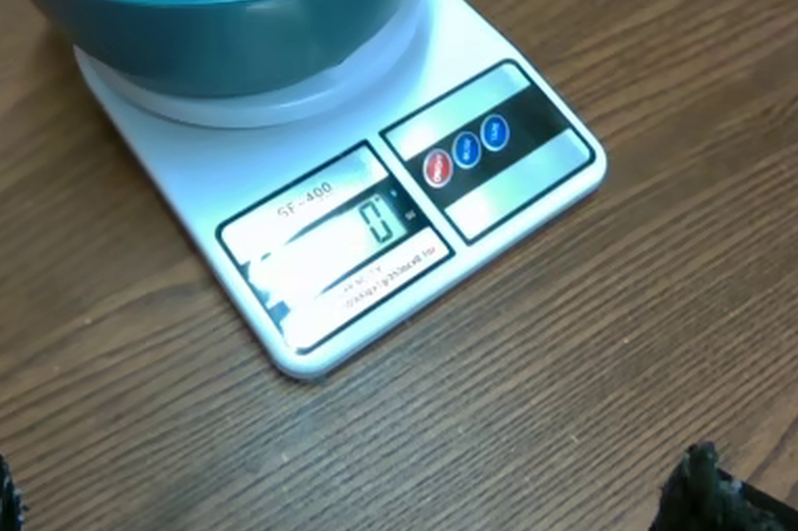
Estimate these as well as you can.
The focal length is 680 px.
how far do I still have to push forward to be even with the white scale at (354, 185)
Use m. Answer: Roughly 0.164 metres
